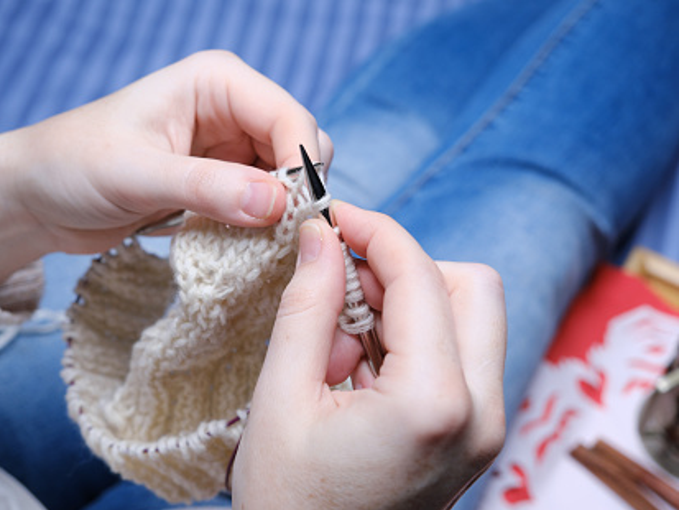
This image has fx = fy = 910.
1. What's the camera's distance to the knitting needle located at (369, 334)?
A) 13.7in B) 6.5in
A)
